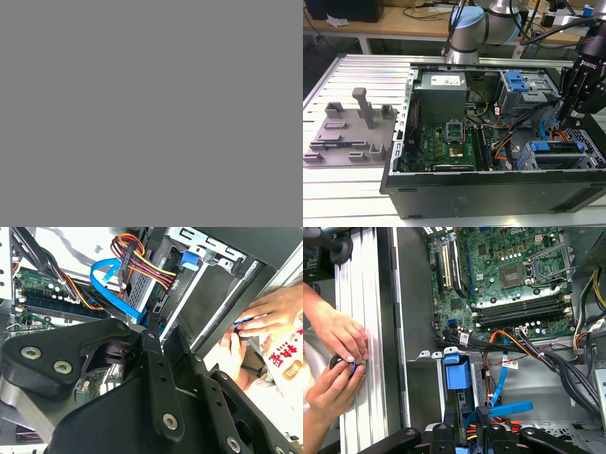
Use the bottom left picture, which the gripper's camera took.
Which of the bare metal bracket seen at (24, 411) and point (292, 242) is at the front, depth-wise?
the bare metal bracket seen at (24, 411)

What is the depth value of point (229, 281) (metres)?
about 0.205 metres

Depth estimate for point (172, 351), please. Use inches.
about 5.4 inches

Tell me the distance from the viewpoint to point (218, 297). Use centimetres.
about 22.1 centimetres

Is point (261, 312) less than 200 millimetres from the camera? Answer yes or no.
no

